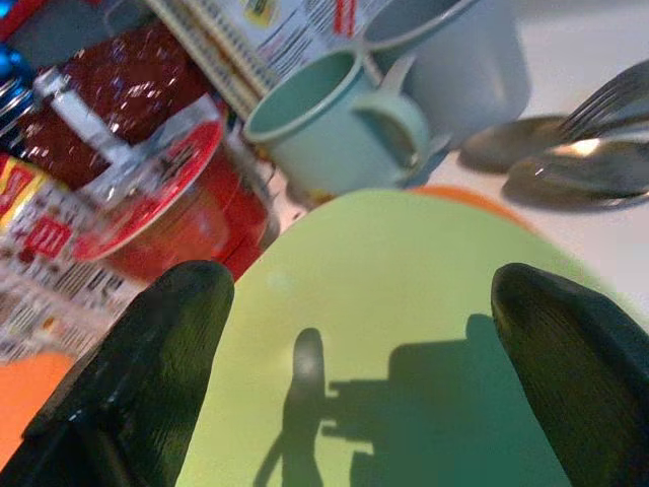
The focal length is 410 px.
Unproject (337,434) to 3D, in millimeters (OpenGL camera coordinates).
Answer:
(4, -77, -166)

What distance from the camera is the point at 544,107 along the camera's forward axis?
235mm

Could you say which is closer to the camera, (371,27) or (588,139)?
(588,139)

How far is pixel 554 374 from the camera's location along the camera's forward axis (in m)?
0.077

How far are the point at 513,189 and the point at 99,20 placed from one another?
360 millimetres

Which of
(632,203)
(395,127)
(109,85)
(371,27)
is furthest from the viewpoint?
(109,85)

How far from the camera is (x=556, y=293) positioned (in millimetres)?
76

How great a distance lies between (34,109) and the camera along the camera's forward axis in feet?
1.106

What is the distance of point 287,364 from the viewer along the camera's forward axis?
0.199 metres

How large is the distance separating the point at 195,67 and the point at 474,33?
0.209 meters

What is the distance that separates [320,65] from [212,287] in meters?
0.224

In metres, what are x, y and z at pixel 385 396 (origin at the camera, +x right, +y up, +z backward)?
(0.023, -0.060, -0.162)

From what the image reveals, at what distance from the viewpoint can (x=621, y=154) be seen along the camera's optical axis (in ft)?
0.571

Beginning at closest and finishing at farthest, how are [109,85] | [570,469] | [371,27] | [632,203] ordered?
[570,469]
[632,203]
[371,27]
[109,85]

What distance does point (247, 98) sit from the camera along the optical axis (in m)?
0.317

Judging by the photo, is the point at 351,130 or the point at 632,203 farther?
the point at 351,130

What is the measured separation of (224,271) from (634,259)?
15.2cm

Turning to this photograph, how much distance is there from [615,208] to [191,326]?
0.587ft

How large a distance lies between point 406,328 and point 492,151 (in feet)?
0.365

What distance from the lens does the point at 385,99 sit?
20.5 centimetres

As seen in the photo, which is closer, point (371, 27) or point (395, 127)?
point (395, 127)

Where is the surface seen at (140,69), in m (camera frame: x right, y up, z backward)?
(-0.140, 0.132, -0.311)

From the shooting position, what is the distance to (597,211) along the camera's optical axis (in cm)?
17.7
